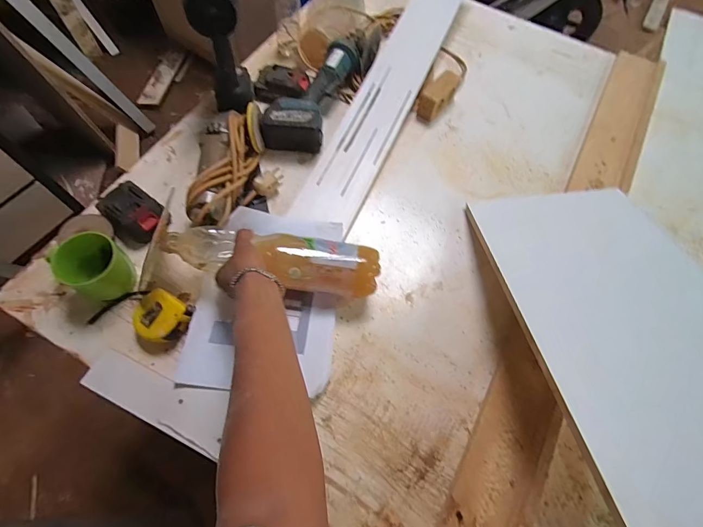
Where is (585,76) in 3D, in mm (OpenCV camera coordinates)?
(592, -474, 928)

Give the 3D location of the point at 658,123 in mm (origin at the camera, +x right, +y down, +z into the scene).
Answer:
(708, -323, 844)

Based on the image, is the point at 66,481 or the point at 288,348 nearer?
the point at 288,348

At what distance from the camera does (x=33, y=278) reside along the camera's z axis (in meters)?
0.624

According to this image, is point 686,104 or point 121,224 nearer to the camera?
point 121,224

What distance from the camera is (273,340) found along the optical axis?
386 millimetres

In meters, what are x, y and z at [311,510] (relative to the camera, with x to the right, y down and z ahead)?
(-0.032, 0.193, 0.286)

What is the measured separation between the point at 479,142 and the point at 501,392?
524 mm

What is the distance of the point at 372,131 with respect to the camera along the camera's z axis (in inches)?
30.33

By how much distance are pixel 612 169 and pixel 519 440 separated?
1.980ft

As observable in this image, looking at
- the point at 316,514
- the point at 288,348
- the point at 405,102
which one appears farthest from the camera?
the point at 405,102

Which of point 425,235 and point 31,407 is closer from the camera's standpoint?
point 425,235

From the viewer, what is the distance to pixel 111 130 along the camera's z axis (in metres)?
1.816

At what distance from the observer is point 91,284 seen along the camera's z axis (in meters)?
0.521

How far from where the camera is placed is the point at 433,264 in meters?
0.675

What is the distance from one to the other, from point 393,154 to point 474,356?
0.433 metres

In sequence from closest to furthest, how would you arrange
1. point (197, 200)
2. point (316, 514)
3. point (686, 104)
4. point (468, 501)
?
point (316, 514)
point (468, 501)
point (197, 200)
point (686, 104)

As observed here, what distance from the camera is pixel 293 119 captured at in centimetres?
70.4

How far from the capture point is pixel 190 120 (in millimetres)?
797

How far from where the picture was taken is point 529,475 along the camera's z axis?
0.520 meters

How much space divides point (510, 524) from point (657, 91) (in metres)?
1.023

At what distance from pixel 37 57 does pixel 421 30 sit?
148.0cm

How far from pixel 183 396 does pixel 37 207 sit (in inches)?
53.59
